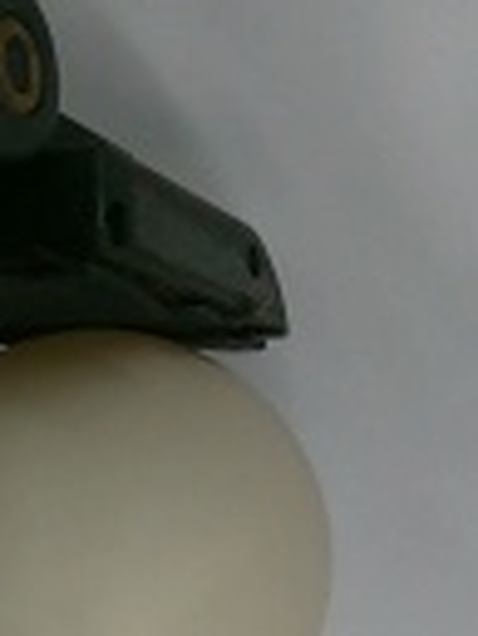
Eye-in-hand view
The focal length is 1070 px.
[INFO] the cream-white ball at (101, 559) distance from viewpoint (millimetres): 74
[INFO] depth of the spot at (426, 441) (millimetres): 144
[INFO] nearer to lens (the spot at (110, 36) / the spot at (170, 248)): spot at (170, 248)
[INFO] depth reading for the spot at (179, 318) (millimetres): 93
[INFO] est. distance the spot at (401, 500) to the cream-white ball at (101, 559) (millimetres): 76
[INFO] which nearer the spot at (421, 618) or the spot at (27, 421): spot at (27, 421)
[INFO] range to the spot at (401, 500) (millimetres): 142
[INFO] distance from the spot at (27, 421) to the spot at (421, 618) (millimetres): 80
